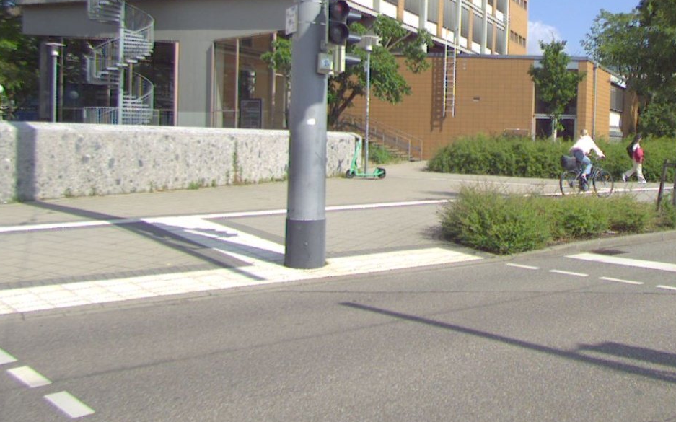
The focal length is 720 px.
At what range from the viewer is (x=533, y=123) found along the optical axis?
32.8 m

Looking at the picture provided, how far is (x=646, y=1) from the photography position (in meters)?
13.9

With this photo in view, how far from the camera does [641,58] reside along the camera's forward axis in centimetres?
1267

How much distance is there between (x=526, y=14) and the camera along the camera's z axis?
68.4 metres

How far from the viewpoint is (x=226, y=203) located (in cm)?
1411

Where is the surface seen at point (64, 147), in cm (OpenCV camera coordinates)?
(-514, -120, 1453)

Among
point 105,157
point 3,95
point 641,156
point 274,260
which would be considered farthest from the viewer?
point 3,95

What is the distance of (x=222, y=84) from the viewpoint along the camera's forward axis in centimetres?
3608

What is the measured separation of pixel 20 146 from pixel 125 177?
2.29m

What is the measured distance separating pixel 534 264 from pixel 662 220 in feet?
16.0

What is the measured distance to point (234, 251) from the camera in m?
9.55

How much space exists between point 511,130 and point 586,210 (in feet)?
74.8

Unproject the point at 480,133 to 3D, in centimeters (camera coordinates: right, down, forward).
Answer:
(560, -291, 2752)

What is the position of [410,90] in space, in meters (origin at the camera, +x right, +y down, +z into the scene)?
(3.17, -5.07, 31.06)

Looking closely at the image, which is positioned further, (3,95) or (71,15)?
(3,95)

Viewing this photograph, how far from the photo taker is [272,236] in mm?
10650

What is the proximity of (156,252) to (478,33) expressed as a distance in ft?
166

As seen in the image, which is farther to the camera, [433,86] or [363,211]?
[433,86]

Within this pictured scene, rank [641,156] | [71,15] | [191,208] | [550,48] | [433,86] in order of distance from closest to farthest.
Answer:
[191,208], [641,156], [550,48], [433,86], [71,15]

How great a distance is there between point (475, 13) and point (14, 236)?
4916 centimetres

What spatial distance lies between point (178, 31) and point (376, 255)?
29.3 m

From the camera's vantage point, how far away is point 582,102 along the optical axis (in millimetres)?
31649
